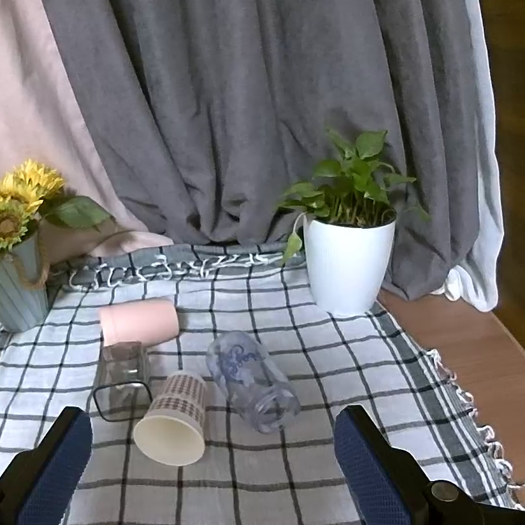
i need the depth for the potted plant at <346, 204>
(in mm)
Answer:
535 mm
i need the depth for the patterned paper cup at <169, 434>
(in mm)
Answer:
377 mm
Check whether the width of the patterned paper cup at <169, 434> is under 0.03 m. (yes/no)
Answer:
no
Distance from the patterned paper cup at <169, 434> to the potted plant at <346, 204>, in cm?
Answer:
39.8 cm
